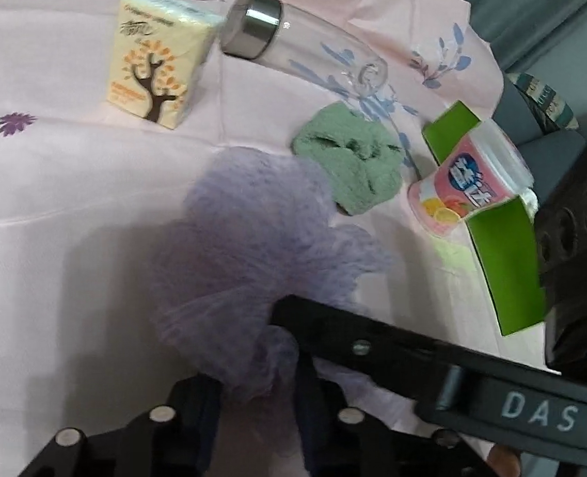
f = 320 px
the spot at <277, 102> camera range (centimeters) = 23
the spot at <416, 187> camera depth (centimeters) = 26
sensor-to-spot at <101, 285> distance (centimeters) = 10
